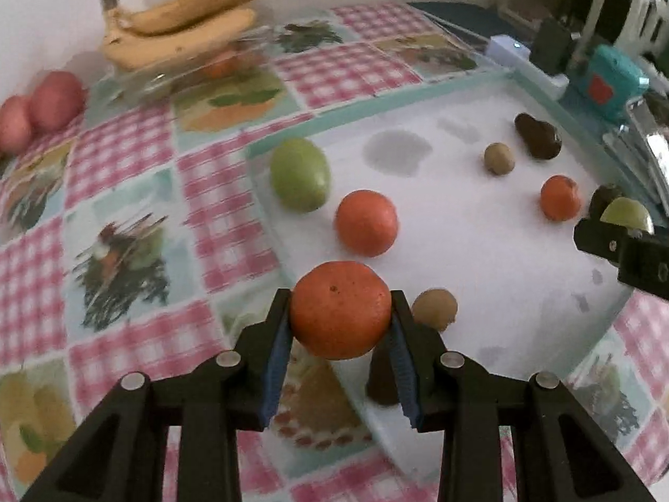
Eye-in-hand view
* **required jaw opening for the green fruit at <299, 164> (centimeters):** 3.7
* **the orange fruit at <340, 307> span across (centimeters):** 3.2
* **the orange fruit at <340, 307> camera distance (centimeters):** 9.5
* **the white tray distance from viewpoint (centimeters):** 18.1
